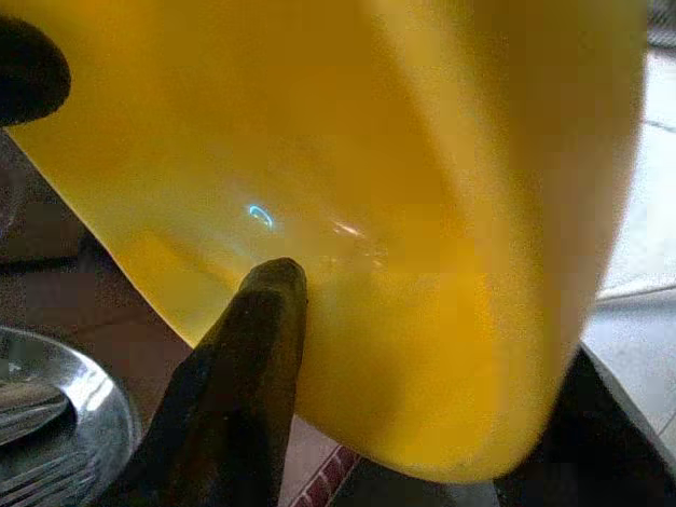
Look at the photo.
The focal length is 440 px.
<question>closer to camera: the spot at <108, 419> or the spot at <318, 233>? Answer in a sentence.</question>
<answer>The spot at <318, 233> is closer to the camera.</answer>
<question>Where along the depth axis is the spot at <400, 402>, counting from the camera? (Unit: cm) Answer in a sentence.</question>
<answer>I'd estimate 7.7 cm.</answer>
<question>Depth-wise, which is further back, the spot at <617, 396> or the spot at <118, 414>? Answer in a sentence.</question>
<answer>The spot at <118, 414> is the more distant one.</answer>
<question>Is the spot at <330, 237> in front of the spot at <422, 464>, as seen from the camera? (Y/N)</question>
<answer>N.</answer>
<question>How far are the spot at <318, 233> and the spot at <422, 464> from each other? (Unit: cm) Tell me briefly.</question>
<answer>Looks like 7.2 cm.</answer>
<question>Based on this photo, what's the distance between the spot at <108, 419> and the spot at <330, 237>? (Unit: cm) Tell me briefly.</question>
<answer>Approximately 16.2 cm.</answer>
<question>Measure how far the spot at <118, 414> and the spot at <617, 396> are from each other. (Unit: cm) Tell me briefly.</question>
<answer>21.3 cm</answer>
